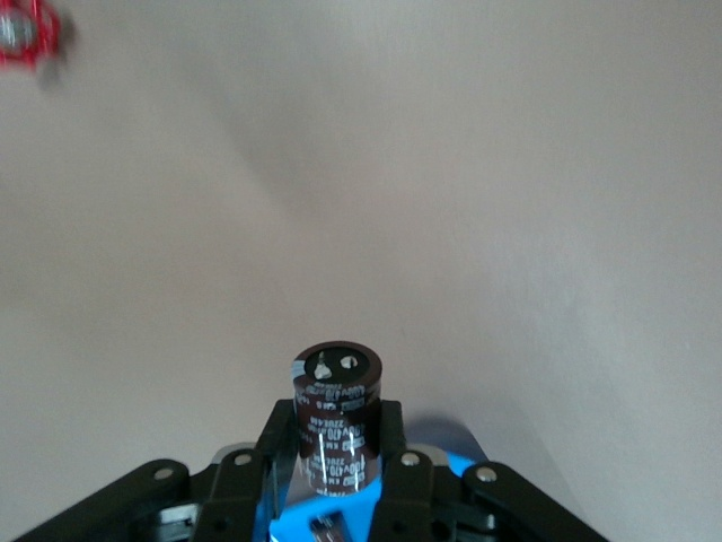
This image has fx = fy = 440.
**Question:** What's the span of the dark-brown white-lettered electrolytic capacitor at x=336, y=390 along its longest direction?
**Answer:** about 5.1 cm

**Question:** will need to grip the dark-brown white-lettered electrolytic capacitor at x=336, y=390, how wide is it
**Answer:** about 2.7 cm

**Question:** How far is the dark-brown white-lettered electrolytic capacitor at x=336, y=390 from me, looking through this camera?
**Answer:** about 13.2 cm

